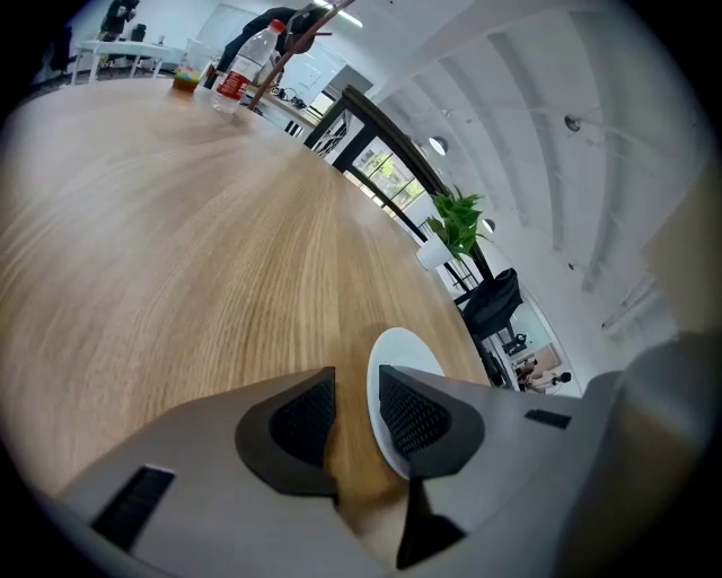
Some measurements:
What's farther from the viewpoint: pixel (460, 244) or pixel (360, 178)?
Pixel (360, 178)
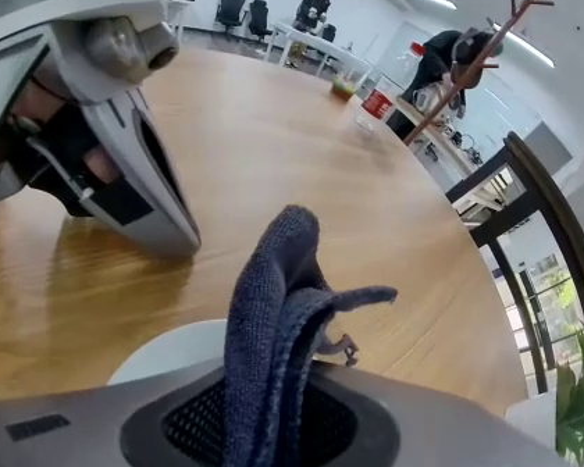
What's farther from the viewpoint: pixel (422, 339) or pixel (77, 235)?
Pixel (422, 339)
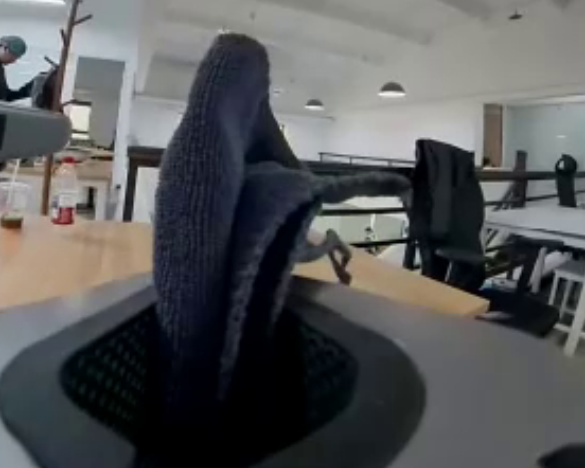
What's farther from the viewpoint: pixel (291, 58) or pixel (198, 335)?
Pixel (291, 58)
